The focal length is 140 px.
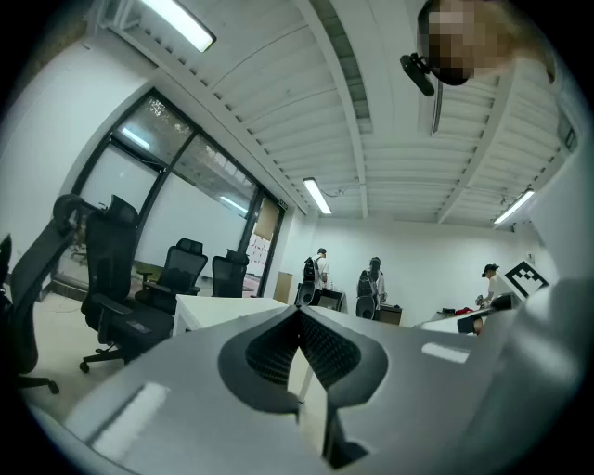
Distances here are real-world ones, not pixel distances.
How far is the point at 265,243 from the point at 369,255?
232.9cm

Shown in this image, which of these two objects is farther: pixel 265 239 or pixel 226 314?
pixel 265 239

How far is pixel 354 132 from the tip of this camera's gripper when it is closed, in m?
1.881

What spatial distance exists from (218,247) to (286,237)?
1532mm

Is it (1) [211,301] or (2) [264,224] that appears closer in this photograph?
(1) [211,301]

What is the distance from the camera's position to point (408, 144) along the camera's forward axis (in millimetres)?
1332

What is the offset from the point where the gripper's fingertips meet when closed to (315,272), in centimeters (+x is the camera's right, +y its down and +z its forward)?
(32.9, 59.5, 236.1)

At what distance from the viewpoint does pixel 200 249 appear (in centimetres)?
151.4

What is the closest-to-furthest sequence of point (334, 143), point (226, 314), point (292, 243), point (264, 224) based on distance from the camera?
point (226, 314), point (334, 143), point (264, 224), point (292, 243)

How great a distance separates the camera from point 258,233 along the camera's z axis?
279.0 centimetres

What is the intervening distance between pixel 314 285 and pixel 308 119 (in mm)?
2571

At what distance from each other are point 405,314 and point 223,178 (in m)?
4.258

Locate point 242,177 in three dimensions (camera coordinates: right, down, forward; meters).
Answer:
(-0.987, -1.085, 2.363)

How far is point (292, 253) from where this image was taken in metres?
3.396

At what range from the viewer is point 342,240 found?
331.2 centimetres

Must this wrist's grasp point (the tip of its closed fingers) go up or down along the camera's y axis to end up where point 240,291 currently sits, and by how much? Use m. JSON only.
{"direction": "down", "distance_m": 0.608}

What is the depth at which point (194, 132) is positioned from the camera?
1.452 meters

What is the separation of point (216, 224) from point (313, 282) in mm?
1900

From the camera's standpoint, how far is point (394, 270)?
8.425 ft

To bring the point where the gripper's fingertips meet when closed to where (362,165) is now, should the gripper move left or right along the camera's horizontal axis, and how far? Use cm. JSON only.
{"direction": "right", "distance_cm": 94.6}

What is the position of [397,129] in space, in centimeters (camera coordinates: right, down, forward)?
(103.6, -110.0, 103.1)

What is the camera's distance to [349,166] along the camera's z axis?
2.095m

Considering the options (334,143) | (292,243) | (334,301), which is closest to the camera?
(334,143)

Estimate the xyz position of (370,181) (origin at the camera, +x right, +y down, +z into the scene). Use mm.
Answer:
(1333, -994, 2242)

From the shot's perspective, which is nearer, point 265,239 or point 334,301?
point 334,301

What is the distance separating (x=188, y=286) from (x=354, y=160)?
110.88 inches

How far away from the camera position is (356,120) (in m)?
1.307
